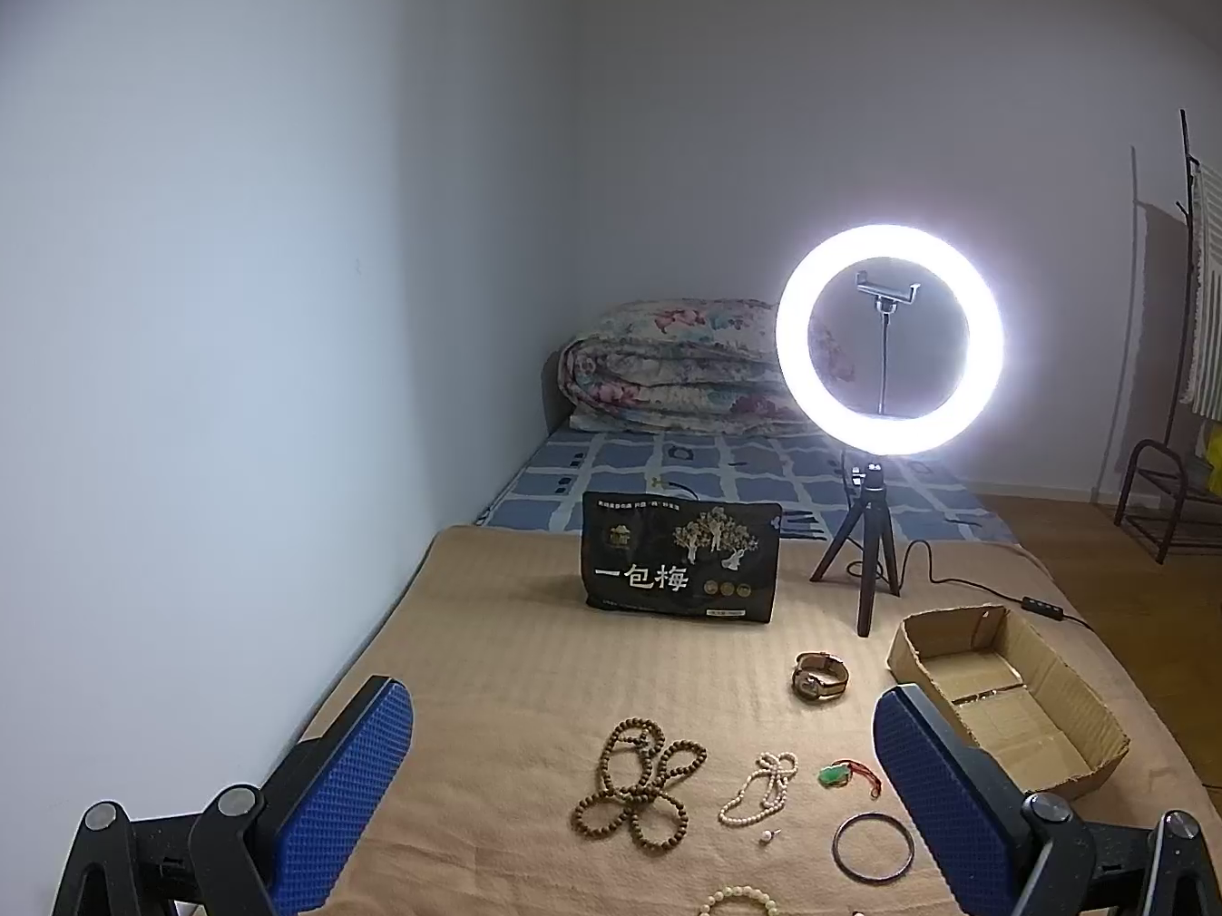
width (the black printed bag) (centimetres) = 14.0
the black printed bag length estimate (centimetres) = 22.9
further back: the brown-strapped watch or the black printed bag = black printed bag
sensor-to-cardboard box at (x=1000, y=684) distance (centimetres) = 51.0
